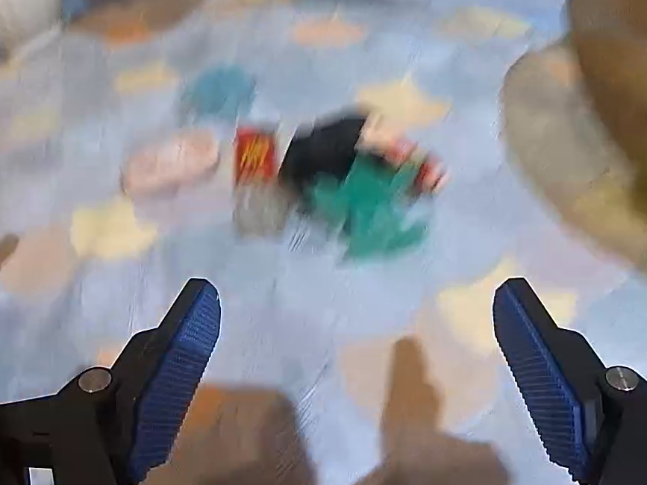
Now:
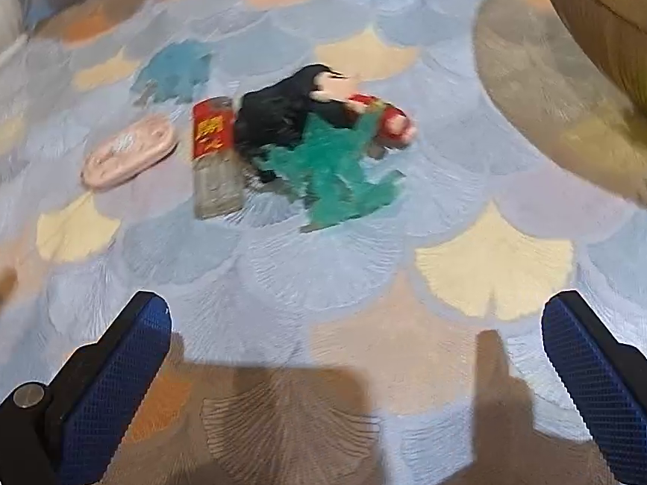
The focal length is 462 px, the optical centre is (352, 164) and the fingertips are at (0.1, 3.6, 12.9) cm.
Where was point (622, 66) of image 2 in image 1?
[633, 141]
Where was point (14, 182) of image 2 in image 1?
[47, 173]
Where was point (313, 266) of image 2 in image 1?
[345, 294]
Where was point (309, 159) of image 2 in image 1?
[351, 196]
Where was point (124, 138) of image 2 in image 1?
[166, 149]
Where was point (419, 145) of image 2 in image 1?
[446, 196]
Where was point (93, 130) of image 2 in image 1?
[133, 136]
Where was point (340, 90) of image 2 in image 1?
[385, 137]
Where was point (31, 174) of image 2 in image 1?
[66, 168]
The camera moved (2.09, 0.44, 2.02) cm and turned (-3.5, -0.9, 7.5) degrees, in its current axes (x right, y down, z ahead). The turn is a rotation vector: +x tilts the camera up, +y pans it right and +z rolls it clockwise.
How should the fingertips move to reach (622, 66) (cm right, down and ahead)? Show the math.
Match in image 1: (633, 141)
Lens distortion: too large to triangulate
Depth by eye ≈ 15.6 cm
Right of the camera ≈ 10.6 cm
Down from the camera ≈ -3.8 cm
From the fingertips = (right, down, depth) - fingertips = (10.6, -3.8, 15.6) - (0.1, 3.6, 12.9) = (10.5, -7.4, 2.7) cm
Between the fingers? no
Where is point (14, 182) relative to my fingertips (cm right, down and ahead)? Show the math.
Match in image 1: (47, 173)
Lens distortion: too large to triangulate
Depth by eye ≈ 22.5 cm
Right of the camera ≈ -20.5 cm
Down from the camera ≈ 1.1 cm
From the fingertips = (right, down, depth) - fingertips = (-20.5, 1.1, 22.5) - (0.1, 3.6, 12.9) = (-20.6, -2.5, 9.6) cm
Between the fingers? no
